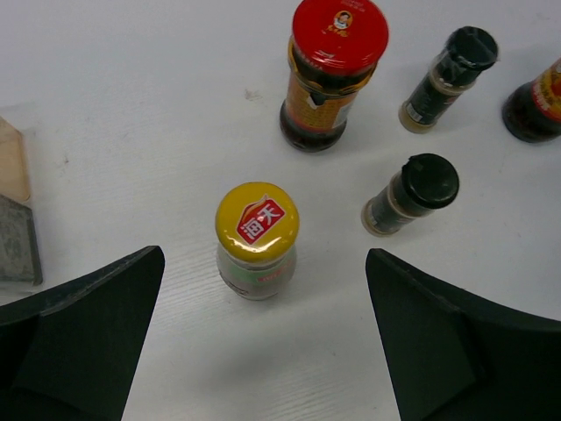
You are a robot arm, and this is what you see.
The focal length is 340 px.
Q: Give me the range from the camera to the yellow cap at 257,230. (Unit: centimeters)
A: Roughly 12.9 cm.
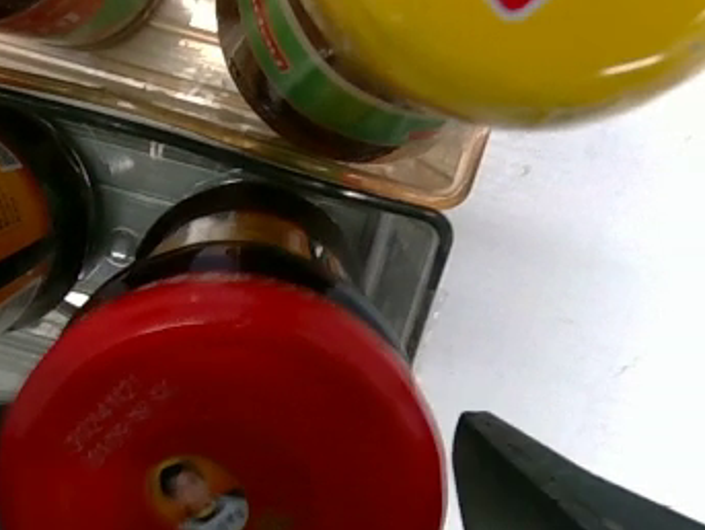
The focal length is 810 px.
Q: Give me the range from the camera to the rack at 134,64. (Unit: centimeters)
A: Roughly 20.3 cm.
